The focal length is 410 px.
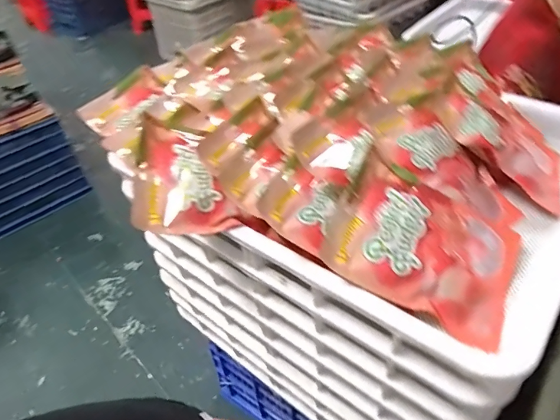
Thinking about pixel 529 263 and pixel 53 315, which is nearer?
pixel 529 263

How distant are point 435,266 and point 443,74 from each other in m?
0.34

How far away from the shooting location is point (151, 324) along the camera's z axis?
1.46 m

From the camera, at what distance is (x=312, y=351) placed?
589 mm

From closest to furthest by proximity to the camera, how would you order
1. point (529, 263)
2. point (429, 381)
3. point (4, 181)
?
point (429, 381)
point (529, 263)
point (4, 181)

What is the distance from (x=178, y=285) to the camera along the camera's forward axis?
83.5 centimetres

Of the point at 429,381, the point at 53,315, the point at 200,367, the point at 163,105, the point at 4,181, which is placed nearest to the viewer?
the point at 429,381

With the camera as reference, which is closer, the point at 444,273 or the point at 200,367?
the point at 444,273

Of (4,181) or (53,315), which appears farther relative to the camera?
(4,181)

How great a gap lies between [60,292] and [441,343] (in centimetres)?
157.2

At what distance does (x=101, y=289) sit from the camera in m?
1.58

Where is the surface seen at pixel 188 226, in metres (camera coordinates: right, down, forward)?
(-0.112, 0.021, 0.506)

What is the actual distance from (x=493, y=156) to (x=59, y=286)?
1609 mm

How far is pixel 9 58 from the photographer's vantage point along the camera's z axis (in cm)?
157.4

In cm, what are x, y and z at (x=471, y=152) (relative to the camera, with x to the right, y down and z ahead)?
(25.2, -7.6, 54.5)

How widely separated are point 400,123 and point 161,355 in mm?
1175

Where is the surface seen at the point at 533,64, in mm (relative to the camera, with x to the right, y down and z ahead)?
(470, -270, 767)

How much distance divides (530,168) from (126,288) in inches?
55.73

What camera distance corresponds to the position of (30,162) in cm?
177.6

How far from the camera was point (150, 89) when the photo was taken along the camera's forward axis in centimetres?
72.0

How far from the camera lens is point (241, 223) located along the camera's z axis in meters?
0.52

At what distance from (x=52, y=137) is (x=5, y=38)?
0.41m

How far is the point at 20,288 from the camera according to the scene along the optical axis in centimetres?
161.9
